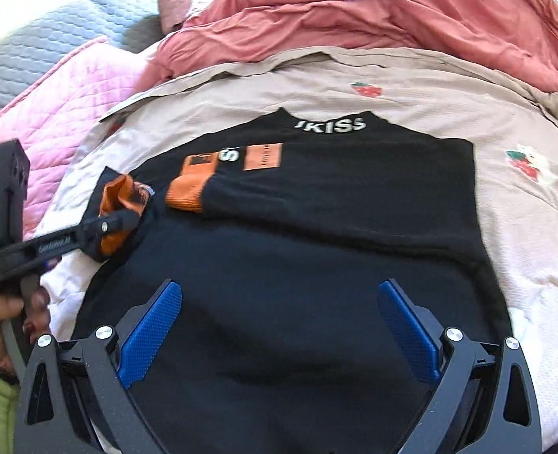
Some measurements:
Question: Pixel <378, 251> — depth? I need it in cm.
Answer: 19.0

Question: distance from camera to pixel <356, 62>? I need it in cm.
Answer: 40.5

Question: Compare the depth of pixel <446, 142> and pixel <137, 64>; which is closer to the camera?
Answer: pixel <446, 142>

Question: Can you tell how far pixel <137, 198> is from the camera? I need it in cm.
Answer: 21.3

